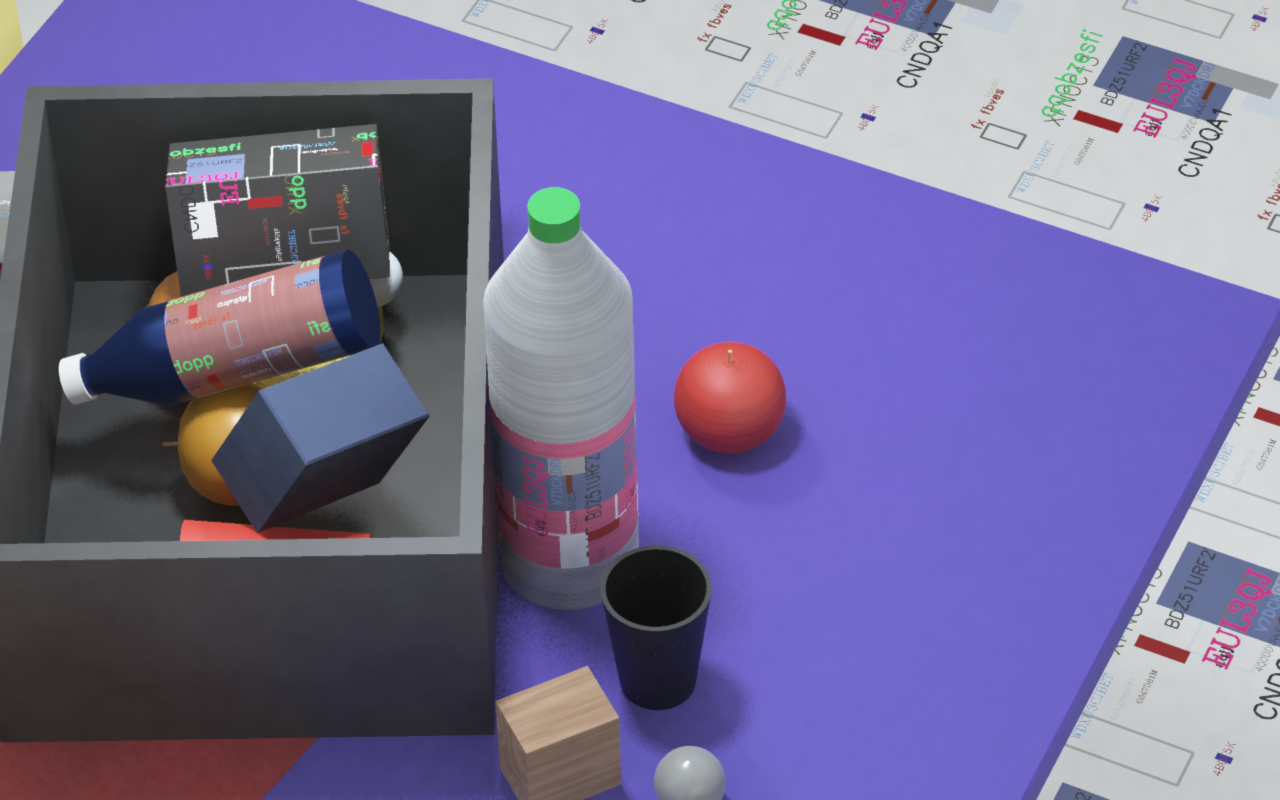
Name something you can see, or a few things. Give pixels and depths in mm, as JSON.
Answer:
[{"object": "bottle", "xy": [233, 335], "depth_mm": 2561}, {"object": "ball", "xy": [689, 775], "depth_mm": 2449}]

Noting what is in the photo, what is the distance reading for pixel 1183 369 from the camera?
2.717 meters

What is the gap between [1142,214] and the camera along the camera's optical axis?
13.353 ft

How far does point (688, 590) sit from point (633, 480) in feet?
0.261

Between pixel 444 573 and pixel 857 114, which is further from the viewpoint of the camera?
pixel 857 114

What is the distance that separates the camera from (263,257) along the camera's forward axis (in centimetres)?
263.3

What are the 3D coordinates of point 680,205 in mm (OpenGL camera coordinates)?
(28, 132, -2828)

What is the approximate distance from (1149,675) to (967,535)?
1.096 m

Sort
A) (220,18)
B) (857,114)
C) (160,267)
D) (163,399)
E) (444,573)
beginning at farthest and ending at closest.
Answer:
(857,114)
(220,18)
(160,267)
(163,399)
(444,573)

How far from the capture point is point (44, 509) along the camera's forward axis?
8.629ft

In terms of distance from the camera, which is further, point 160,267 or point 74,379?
point 160,267

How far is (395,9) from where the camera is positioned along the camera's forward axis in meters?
4.290

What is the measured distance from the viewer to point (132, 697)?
249.3 cm

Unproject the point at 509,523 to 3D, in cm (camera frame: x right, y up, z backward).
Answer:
(-8.0, -7.6, -255.3)

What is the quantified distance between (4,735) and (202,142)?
0.409 m

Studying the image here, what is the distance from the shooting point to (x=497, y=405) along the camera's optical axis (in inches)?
97.69

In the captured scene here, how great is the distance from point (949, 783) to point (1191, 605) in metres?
1.281

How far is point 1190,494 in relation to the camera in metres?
2.660
